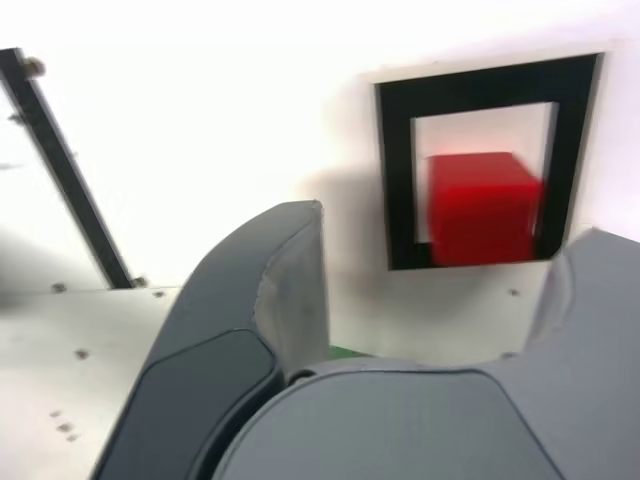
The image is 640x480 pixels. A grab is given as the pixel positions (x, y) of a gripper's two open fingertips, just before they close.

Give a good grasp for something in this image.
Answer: [[394, 235], [559, 166]]

